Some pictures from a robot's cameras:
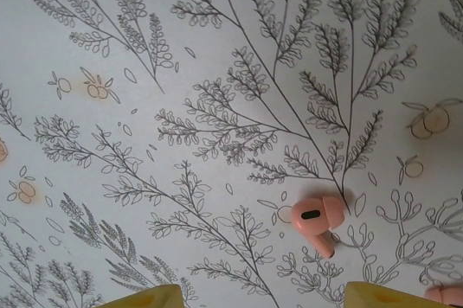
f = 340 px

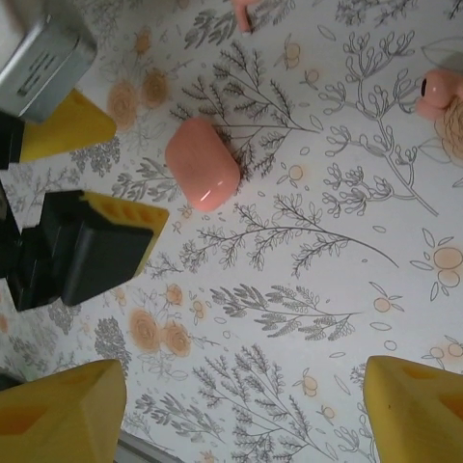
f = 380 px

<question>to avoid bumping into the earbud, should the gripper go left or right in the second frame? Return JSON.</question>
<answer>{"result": "left"}</answer>
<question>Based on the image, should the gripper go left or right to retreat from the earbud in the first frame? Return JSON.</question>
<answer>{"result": "left"}</answer>
